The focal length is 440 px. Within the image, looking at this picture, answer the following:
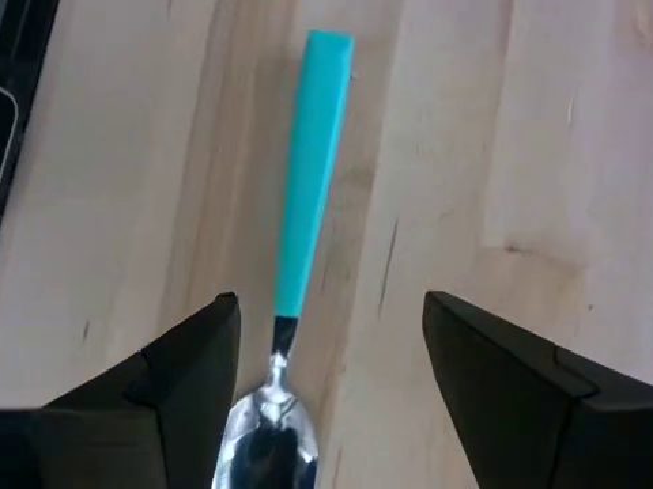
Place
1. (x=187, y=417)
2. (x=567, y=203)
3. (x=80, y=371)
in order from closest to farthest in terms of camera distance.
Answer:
(x=187, y=417)
(x=80, y=371)
(x=567, y=203)

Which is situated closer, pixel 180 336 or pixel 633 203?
pixel 180 336

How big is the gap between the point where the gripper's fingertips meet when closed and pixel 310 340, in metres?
0.063

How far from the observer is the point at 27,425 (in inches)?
1.33

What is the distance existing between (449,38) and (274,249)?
113 mm

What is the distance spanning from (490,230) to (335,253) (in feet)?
0.204

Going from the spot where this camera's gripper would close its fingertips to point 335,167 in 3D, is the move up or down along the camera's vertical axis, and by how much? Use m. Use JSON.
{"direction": "up", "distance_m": 0.048}

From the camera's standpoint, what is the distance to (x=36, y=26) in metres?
0.170

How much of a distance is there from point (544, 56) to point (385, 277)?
0.115 m

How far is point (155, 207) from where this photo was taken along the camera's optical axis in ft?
0.554

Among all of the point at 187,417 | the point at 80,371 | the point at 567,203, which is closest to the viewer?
the point at 187,417

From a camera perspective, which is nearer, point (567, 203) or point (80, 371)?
point (80, 371)

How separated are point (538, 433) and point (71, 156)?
177mm

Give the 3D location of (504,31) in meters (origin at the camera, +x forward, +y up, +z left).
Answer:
(0.188, 0.089, -0.074)

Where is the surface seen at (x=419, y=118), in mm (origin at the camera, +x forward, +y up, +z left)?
(181, 51, -37)

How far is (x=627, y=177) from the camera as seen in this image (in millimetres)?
186

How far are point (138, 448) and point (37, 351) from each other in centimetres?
14.0

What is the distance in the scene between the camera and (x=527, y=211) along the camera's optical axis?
18.1 centimetres

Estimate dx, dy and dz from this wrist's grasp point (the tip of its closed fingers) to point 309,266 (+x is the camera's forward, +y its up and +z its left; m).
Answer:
(0.050, 0.010, 0.010)

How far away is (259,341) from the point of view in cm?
16.7

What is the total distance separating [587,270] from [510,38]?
0.328ft

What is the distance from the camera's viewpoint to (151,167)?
0.170 meters

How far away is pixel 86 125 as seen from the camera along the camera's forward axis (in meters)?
0.169

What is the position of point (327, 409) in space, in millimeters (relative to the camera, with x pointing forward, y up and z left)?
(167, -62, 0)

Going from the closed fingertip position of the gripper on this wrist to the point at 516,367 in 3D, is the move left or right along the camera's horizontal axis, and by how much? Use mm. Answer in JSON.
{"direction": "right", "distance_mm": 28}

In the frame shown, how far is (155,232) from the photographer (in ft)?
0.551
